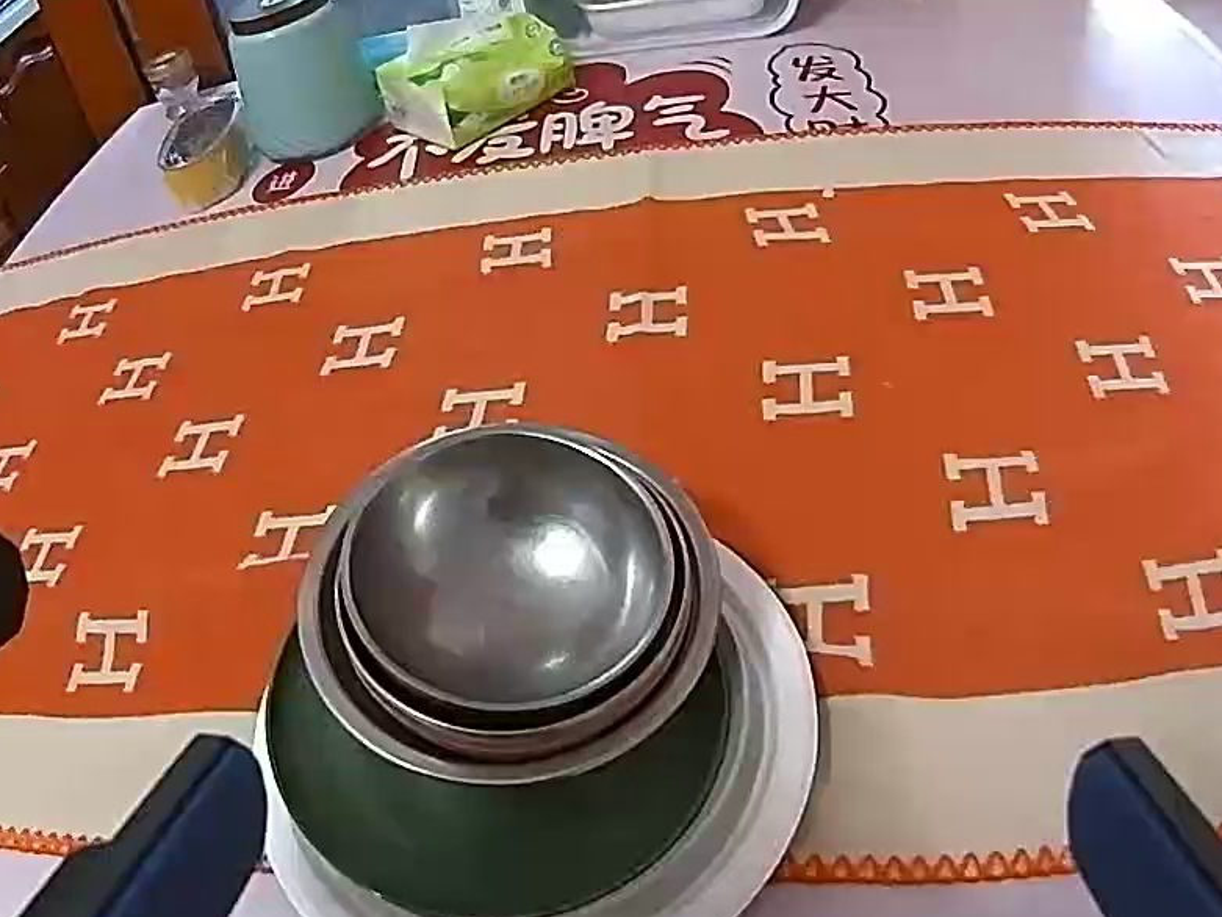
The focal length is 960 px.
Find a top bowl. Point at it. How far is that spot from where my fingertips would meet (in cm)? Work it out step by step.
Where the fingertips would meet: pixel (675, 727), depth ≈ 12.9 cm
Top bowl: pixel (503, 562), depth ≈ 32.0 cm
Ahead = object depth - fingertip depth = 32.0 - 12.9 = 19.1 cm
Right of the fingertips ≈ -5.7 cm
Down from the fingertips ≈ -0.3 cm
Distance = sqrt(ahead^2 + right^2 + down^2) = sqrt(19.1^2 + (-5.7)^2 + (-0.3)^2) = 19.9 cm
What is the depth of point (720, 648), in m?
0.355
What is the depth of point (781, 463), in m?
0.455
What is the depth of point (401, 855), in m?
0.298
